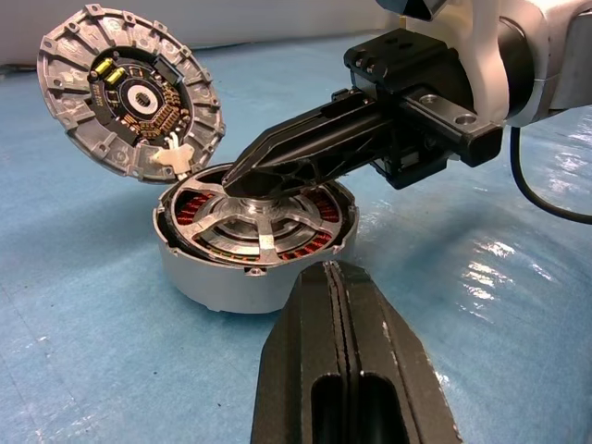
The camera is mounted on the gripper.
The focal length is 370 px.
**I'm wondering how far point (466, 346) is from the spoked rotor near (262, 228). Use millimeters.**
100 millimeters

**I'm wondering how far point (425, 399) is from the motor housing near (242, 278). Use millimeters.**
87 millimeters

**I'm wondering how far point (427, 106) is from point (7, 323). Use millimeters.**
188 millimeters

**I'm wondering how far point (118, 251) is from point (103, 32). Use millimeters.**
108 millimeters

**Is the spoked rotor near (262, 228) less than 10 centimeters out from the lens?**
no

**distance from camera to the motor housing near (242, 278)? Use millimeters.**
134 millimeters

